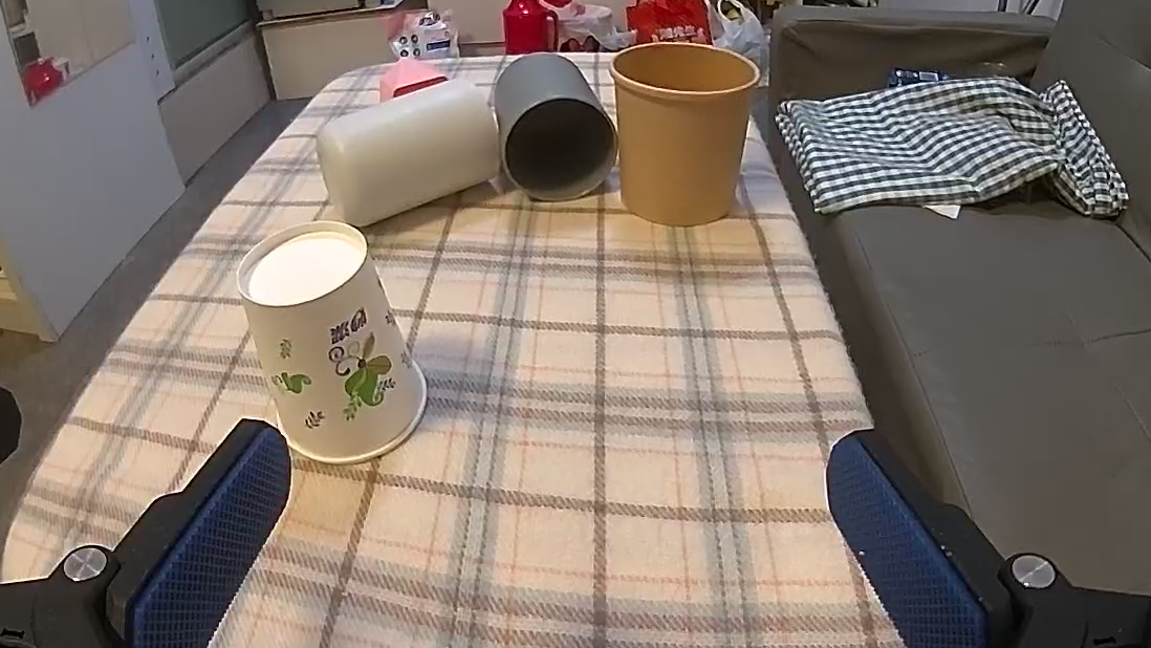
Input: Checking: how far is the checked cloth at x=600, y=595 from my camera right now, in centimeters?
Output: 20 centimeters.
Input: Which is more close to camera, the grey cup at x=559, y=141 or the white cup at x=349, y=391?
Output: That's the white cup.
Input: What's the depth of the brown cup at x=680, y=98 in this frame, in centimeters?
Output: Approximately 33 centimeters.
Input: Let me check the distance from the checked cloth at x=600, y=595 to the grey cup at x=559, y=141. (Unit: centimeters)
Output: About 31 centimeters, straight-line.
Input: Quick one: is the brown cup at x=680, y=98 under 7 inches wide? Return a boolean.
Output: True
